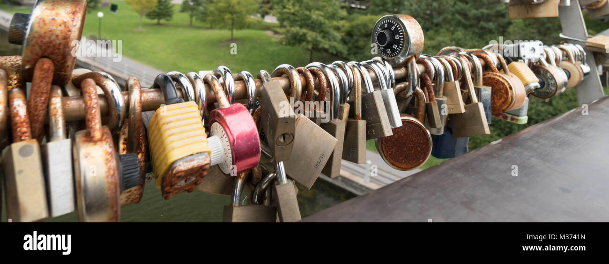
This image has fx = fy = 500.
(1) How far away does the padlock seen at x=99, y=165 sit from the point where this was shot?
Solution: 27.0 cm
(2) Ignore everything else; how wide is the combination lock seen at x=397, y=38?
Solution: 5.0 cm
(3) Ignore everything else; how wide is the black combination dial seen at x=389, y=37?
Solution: 4.0 cm
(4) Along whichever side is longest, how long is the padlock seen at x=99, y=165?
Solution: 7.8 cm
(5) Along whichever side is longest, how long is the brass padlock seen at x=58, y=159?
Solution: 7.0 cm
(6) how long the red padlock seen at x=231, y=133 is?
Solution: 6.7 cm
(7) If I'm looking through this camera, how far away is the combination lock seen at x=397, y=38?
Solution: 51.0 cm
